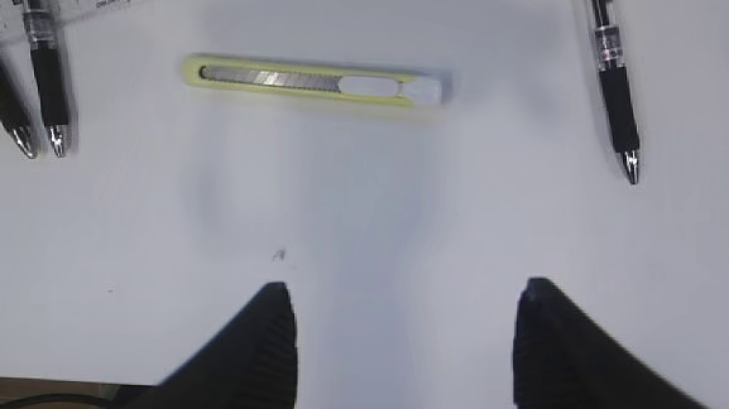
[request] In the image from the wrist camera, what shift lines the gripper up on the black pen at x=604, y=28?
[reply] Right by 0.095 meters; up by 0.015 meters.
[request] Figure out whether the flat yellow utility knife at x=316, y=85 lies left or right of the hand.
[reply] Left.
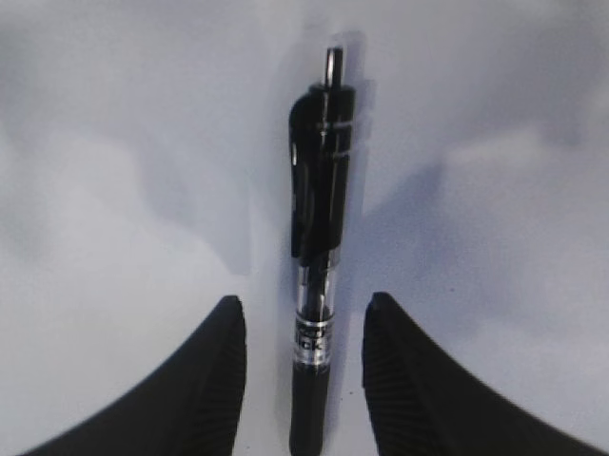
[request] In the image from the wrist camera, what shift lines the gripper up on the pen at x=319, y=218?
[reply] Right by 0.005 meters; up by 0.020 meters.
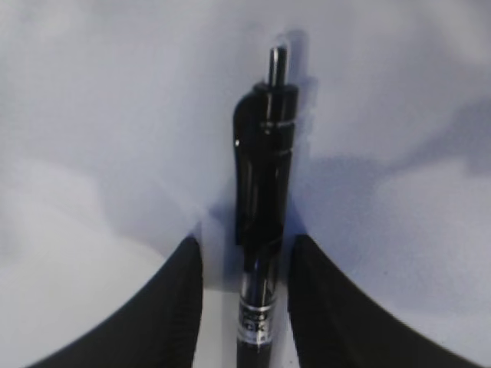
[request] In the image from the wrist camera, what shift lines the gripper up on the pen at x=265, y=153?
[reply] Right by 0.005 meters; up by 0.038 meters.
